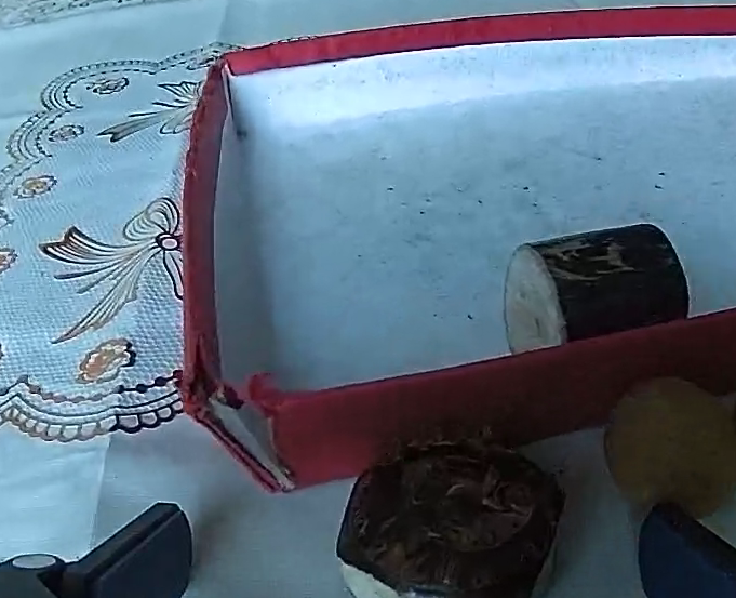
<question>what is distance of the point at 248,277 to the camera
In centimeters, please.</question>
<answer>23.0 cm.</answer>
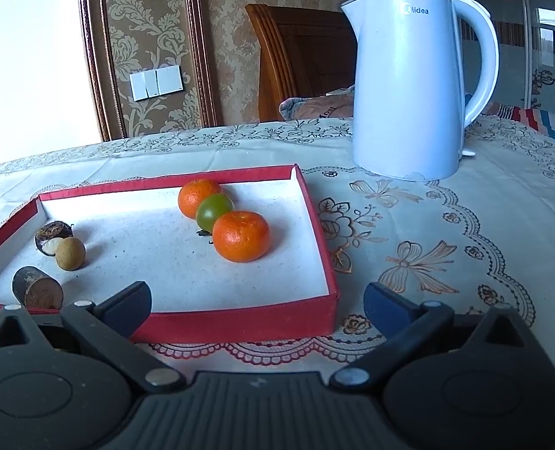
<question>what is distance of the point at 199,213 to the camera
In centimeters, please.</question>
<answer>26.9 cm.</answer>
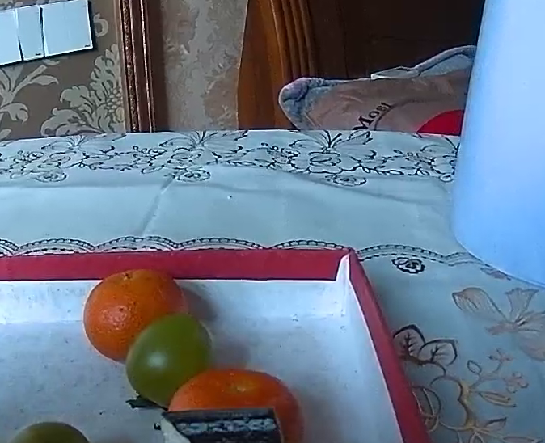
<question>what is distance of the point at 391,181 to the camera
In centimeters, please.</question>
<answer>46.5 cm.</answer>
